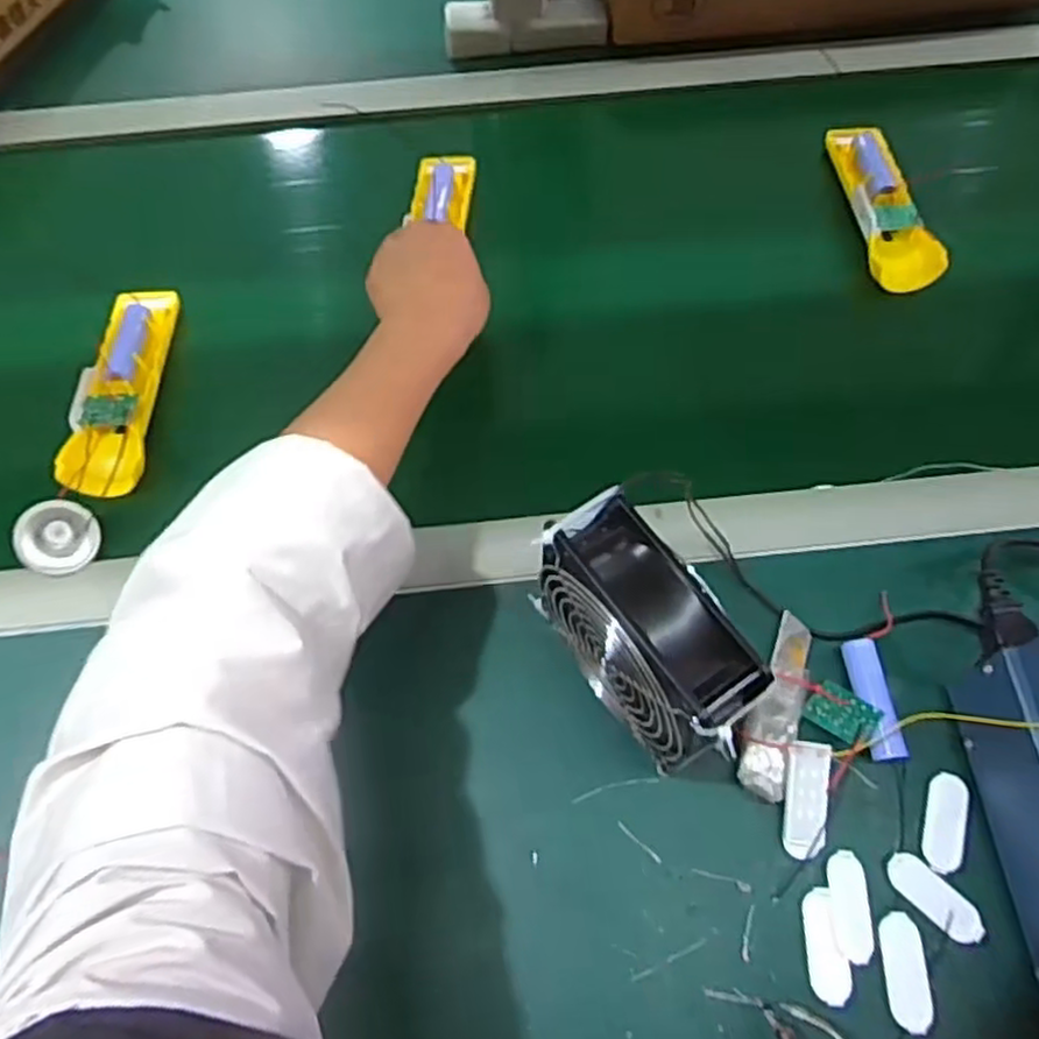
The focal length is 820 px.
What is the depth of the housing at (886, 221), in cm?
63.5
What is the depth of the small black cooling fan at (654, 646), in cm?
41.8
